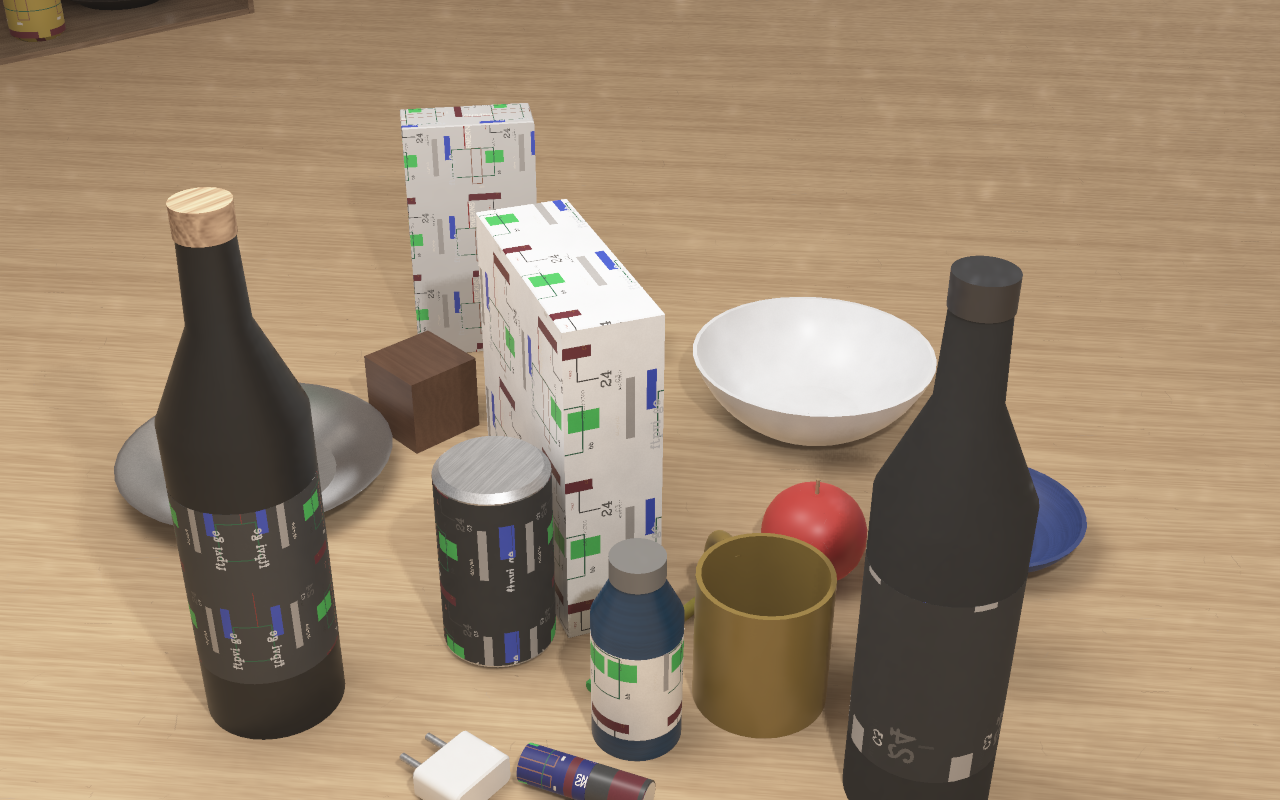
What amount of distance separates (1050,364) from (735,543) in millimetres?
441

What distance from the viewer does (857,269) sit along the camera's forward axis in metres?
1.316

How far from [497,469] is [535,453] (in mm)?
26

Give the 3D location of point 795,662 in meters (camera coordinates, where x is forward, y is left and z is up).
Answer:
(0.799, -0.082, -0.139)

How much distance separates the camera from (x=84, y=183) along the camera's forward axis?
1465 mm

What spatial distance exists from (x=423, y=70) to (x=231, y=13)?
333mm

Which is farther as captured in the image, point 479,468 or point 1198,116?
point 1198,116

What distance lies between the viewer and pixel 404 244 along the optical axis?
135.3cm

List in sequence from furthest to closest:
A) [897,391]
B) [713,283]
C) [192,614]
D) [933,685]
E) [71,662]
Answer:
[713,283] → [897,391] → [71,662] → [192,614] → [933,685]

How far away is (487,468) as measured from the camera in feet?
2.719

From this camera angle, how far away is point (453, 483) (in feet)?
2.677

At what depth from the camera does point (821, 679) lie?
0.823m

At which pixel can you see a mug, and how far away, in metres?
(762, 653), 0.792 metres

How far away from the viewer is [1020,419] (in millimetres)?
1106

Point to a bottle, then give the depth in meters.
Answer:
(636, 655), 0.770 meters

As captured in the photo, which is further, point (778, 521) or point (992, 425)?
point (778, 521)

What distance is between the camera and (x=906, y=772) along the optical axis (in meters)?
0.742

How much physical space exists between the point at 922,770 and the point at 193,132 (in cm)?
113.7

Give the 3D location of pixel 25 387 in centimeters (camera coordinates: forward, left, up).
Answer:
(113.6, 46.3, 0.9)
